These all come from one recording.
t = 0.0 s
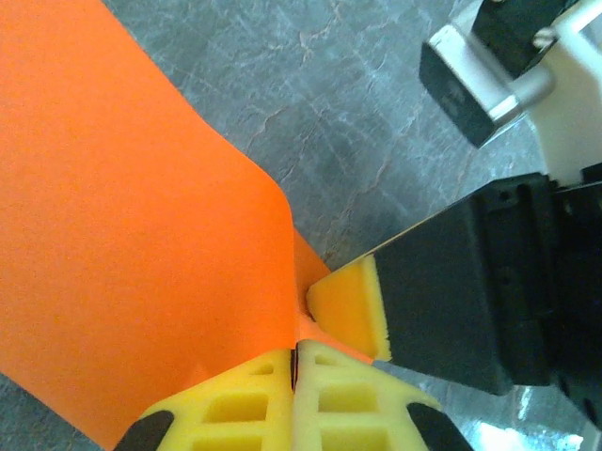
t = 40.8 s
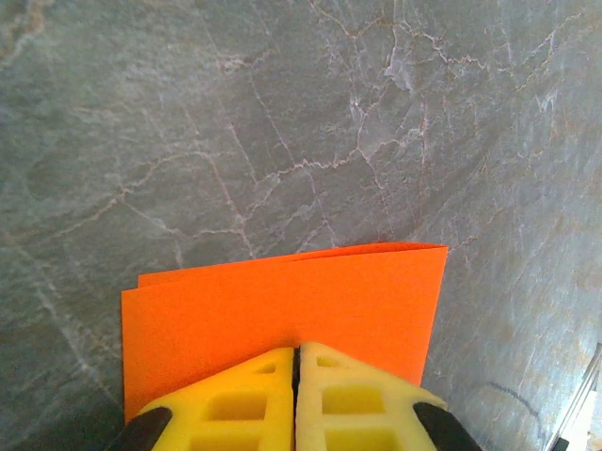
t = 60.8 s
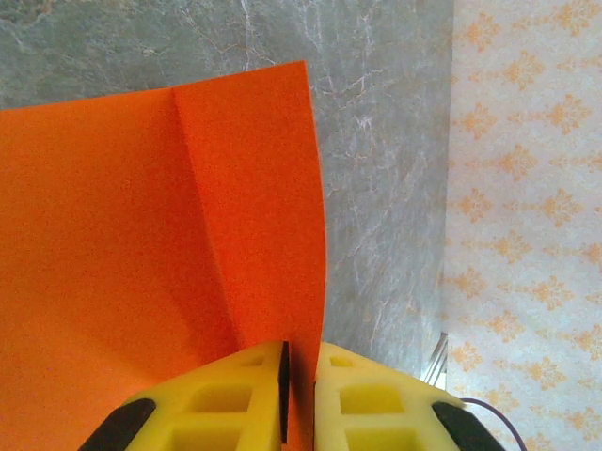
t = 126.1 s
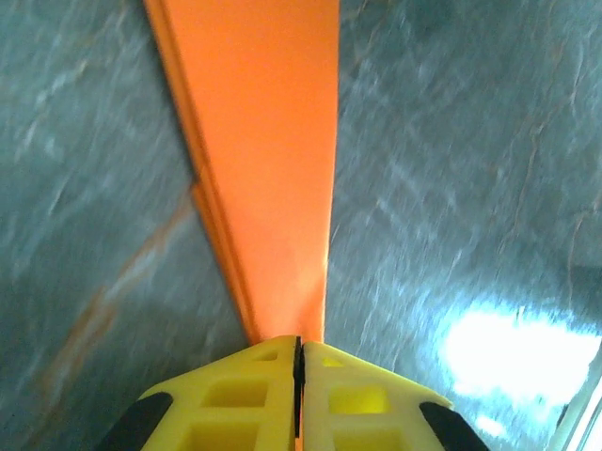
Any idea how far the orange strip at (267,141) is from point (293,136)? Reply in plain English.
It comes to 0.3in.
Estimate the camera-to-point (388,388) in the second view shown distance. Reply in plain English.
2.7in.
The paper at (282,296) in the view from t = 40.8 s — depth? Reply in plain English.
It's roughly 3.3in from the lens.
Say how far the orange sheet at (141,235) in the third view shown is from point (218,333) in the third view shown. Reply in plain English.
Close to 2.1in.
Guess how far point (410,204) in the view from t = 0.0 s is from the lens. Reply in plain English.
Around 7.5in.
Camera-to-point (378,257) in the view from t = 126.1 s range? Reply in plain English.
The depth is 4.5in.
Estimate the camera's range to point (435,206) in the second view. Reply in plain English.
5.2in from the camera.
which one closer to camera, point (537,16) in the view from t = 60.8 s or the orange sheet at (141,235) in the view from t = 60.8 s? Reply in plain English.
Looks like the orange sheet at (141,235) in the view from t = 60.8 s.
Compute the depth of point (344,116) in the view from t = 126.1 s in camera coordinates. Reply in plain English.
4.1in, roughly.
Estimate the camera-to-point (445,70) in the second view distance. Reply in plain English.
Point (445,70) in the second view sits about 4.8in away.
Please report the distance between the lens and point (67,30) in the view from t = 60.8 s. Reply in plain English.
That's 4.0in.
